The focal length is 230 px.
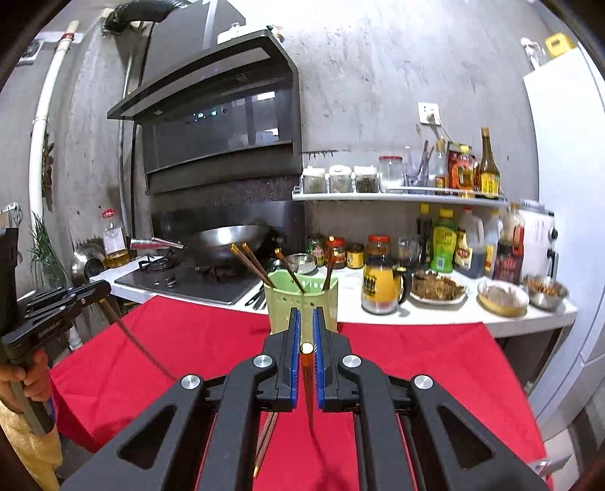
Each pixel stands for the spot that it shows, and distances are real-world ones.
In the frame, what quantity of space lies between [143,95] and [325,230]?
1001 mm

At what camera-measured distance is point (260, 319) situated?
561 millimetres

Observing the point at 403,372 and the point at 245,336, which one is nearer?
the point at 403,372

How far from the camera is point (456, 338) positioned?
1.345 feet

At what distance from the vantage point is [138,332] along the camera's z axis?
0.474m

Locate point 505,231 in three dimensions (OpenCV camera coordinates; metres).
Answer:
(0.685, -0.091, 0.575)

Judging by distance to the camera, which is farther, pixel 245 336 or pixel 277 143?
pixel 277 143

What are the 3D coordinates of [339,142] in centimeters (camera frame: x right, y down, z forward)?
(13.2, -43.9, 80.5)

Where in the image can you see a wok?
[227, 238]

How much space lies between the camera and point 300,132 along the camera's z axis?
0.808 metres

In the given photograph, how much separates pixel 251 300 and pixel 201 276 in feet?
0.974

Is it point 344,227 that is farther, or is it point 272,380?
point 344,227

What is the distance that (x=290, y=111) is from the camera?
75.4cm

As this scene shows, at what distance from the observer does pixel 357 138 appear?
0.783 meters

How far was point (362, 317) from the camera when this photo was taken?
1.810 ft

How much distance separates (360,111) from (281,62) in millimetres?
355

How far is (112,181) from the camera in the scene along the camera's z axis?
3.413 ft

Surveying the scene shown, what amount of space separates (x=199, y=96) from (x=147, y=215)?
76.8 cm
